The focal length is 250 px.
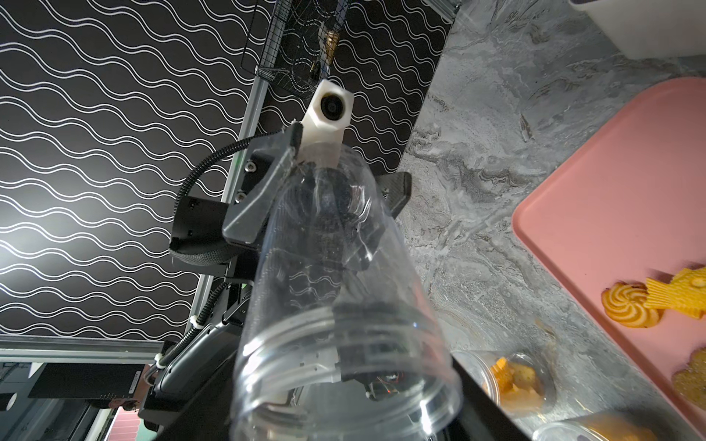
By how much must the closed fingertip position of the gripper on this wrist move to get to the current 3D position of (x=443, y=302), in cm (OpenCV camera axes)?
(18.6, 9.8, 35.9)

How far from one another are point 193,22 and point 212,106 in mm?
143

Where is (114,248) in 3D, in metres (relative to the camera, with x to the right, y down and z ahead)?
(-0.484, 0.066, 0.525)

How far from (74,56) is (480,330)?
804mm

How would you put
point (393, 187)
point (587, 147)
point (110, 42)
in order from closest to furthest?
point (393, 187) → point (587, 147) → point (110, 42)

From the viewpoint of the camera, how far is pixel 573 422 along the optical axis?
0.202m

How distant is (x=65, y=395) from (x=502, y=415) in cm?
96.2

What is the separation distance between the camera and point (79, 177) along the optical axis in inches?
18.60

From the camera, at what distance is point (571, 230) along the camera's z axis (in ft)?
1.029

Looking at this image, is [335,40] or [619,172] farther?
[335,40]

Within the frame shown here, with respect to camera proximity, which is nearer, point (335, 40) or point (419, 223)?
point (335, 40)

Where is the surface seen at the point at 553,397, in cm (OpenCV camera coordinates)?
(25.2, 20.2, 29.4)

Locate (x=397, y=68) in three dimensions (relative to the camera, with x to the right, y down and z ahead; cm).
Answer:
(15.2, -37.6, 67.5)

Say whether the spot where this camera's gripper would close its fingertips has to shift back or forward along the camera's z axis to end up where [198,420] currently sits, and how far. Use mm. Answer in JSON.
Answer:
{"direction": "back", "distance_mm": 35}

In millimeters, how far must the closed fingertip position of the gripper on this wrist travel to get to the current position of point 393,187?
89

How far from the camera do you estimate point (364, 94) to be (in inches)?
26.01

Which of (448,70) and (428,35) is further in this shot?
(428,35)

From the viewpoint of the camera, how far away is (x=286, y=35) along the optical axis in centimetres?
54.6

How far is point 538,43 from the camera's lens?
41.5cm

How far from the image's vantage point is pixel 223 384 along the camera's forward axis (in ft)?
0.232

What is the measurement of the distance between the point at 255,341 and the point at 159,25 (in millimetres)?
622

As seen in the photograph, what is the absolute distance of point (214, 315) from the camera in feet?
0.973

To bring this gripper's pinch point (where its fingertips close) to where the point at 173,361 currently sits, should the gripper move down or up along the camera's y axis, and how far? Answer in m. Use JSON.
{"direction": "down", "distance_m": 0.118}

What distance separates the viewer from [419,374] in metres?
0.063

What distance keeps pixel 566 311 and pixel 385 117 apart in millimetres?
565

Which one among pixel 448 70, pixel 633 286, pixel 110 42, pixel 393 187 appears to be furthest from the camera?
pixel 448 70

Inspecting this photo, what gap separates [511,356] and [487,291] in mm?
86
